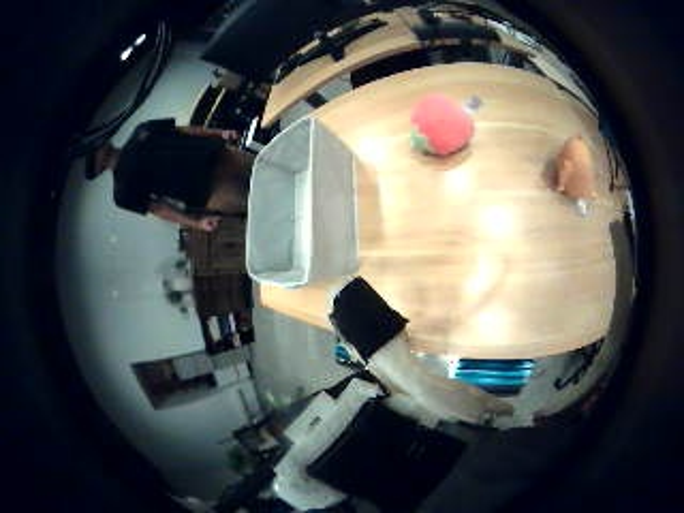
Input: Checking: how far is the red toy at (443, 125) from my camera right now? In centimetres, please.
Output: 19.4
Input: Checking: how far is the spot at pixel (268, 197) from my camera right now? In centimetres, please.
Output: 41.8
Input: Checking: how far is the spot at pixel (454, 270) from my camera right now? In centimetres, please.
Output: 26.1
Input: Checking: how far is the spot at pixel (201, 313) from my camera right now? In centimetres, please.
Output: 159.6
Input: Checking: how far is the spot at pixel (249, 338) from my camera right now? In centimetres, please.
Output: 220.5
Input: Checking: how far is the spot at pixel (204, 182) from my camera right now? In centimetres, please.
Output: 63.5
